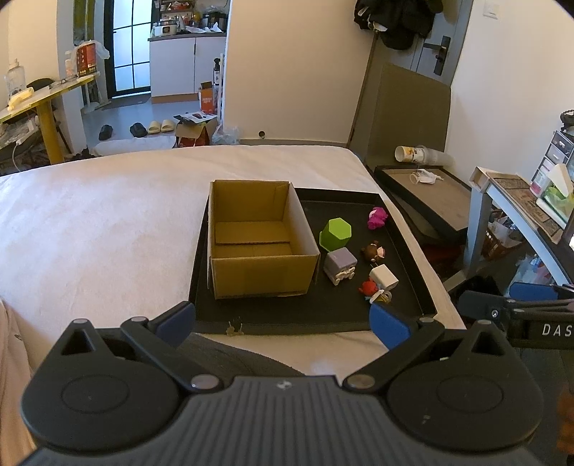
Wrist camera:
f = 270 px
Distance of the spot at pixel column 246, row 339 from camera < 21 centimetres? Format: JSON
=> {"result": false}
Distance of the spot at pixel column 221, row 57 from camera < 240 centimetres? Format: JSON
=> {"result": true}
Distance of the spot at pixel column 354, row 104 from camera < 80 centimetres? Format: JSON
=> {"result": false}
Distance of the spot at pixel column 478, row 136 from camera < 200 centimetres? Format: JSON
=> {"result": true}
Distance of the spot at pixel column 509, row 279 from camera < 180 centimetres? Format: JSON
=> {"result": true}
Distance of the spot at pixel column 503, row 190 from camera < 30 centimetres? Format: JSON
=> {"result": false}
